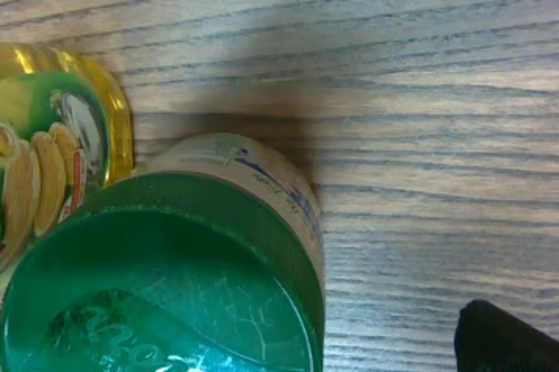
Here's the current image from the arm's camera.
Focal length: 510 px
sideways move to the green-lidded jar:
left 1.4 cm
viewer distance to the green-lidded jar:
9.7 cm
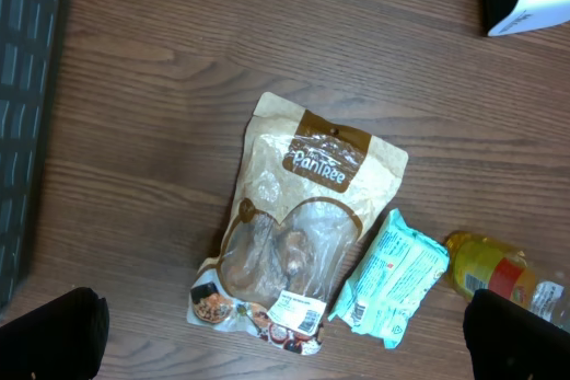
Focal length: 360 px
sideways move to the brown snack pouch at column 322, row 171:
right 4.6 cm
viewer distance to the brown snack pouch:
33.6 cm
